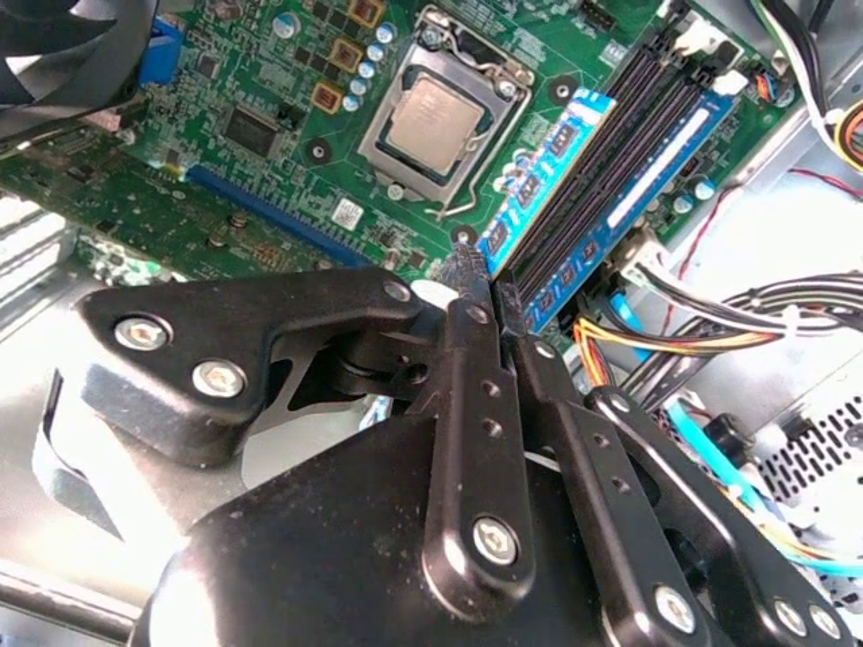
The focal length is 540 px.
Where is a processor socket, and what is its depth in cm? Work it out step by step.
Location: (432, 113)
Edge pixels: (391, 84), (497, 148)
Size in pixels = √((497 - 391)² + (148 - 84)²) = 124 px
Physical size ≈ 5.0 cm
Distance from the camera = focal length × physical size / size in pixels = 540 × 5.0 / 124 = 21.8 cm
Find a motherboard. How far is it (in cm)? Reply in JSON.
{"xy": [271, 177], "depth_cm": 24.0}
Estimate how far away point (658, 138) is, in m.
0.212
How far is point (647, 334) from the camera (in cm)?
22.1
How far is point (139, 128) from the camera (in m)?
0.232
